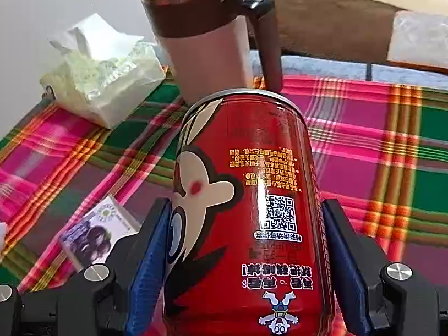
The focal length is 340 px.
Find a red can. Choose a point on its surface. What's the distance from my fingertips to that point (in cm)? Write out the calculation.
Where the fingertips would meet: at (244, 218), depth ≈ 12.9 cm
Red can: at (249, 291), depth ≈ 7.9 cm
Ahead = object depth − fingertip depth = 7.9 − 12.9 = -5.0 cm
Right of the fingertips ≈ 0.1 cm
Down from the fingertips ≈ 0.6 cm
Straight-line distance = √(ahead² + right² + down²) = √((-5.0)² + 0.1² + 0.6²) = 5.0 cm
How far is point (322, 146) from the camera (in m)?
0.265
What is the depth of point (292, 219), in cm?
9.3
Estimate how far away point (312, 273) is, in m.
0.086
